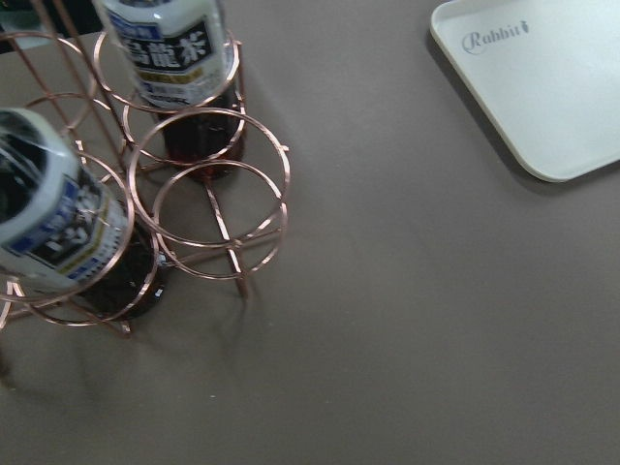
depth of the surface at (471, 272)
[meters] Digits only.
0.364

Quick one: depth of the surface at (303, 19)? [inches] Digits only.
17.9

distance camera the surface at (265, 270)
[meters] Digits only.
0.350

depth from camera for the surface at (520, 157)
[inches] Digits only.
16.1

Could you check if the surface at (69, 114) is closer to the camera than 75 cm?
yes

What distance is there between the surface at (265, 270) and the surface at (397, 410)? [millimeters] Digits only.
140

